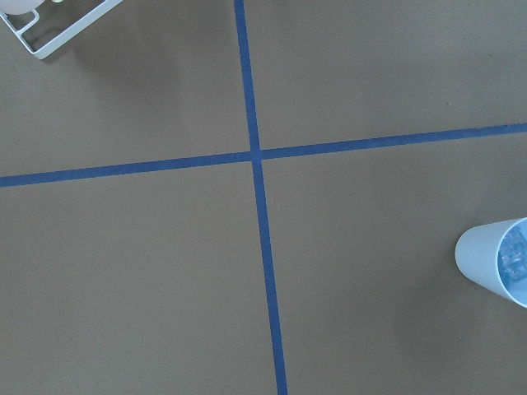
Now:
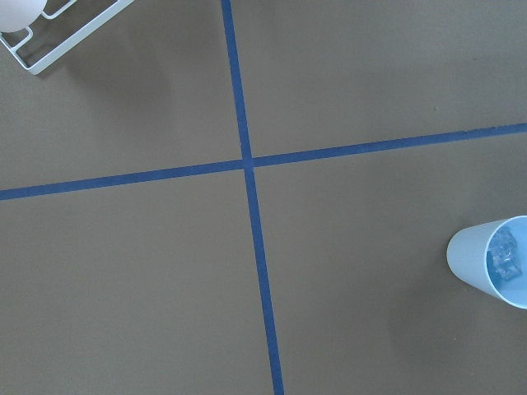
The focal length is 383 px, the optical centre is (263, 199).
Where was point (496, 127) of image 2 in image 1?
[509, 125]
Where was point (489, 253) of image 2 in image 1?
[499, 252]
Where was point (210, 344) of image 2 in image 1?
[213, 337]
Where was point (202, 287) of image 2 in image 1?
[206, 280]
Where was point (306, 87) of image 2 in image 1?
[317, 79]
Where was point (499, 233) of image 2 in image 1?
[510, 233]
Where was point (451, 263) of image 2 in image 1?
[459, 262]
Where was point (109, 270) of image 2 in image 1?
[113, 260]
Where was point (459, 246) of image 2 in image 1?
[468, 245]
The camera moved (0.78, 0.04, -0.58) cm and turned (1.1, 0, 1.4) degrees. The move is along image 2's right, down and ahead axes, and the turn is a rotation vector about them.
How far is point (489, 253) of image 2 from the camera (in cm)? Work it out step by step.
Same point in image 1: (499, 252)
Lens distortion: small
With the camera's turn undone = (499, 252) rotated by (-1.1, 0, -1.4) degrees = (501, 254)
Disparity in x = 501 − 489 = 12 px
Pixels from centre = 501 − 263 = 238 px
Depth = (focal length × move right − pixels from centre × move ahead) ÷ disparity = (383 × 0.78 − 238 × (-0.58)) ÷ 12 = (298.74 − (-138.04)) ÷ 12 = 436.78 ÷ 12 = 36.4 cm
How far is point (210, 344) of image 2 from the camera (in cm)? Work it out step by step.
Same point in image 1: (213, 337)
Lens distortion: small
With the camera's turn undone = (213, 337) rotated by (-1.1, 0, -1.4) degrees = (216, 347)
Disparity in x = 216 − 210 = 6 px, too small to triangulate
Depth ≈ 38.3 cm
